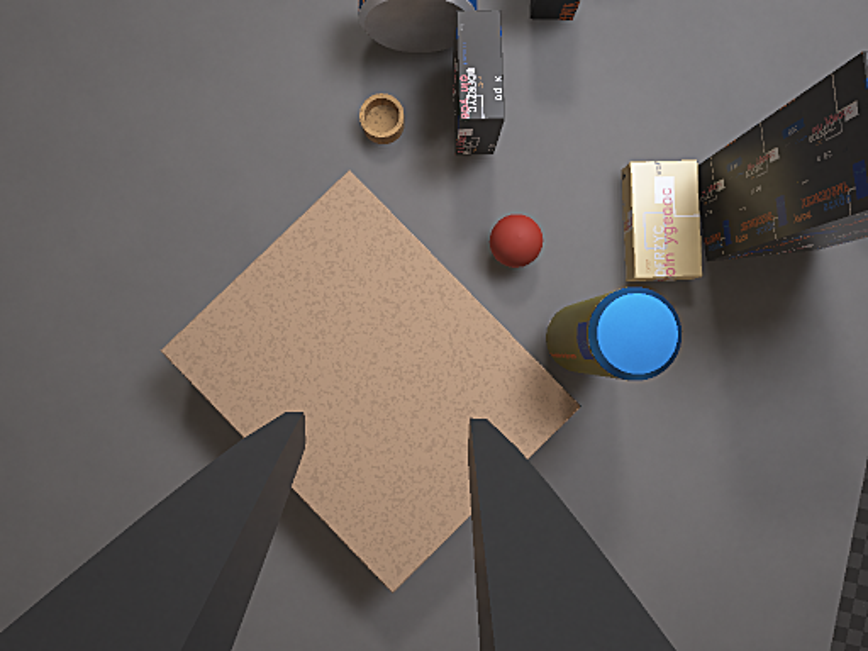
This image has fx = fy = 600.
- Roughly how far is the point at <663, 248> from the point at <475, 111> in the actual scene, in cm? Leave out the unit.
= 17.4
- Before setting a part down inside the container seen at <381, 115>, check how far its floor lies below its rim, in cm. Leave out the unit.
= 1.3
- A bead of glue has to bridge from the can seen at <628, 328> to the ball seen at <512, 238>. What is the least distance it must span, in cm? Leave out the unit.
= 4.2
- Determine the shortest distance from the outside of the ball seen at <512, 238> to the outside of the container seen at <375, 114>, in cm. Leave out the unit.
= 10.3
